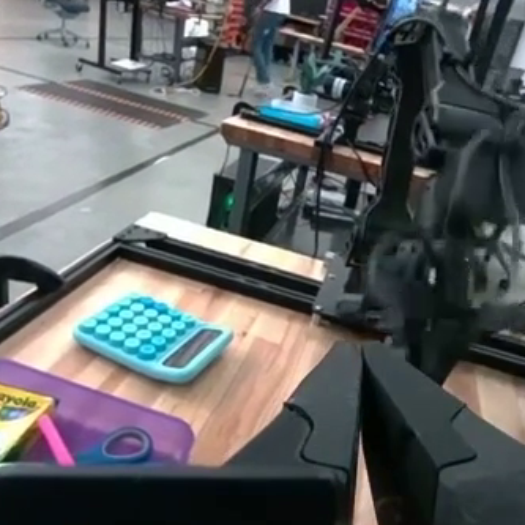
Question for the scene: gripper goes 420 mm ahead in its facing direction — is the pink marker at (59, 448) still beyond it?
no
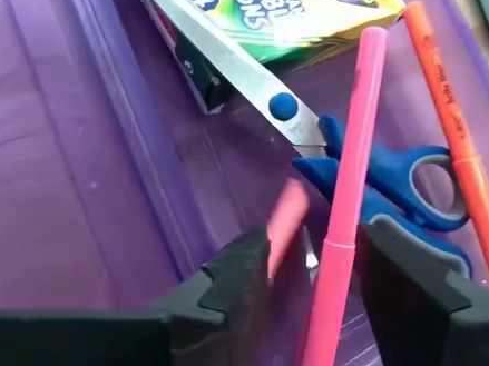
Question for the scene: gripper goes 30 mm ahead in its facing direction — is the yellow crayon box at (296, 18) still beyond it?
yes
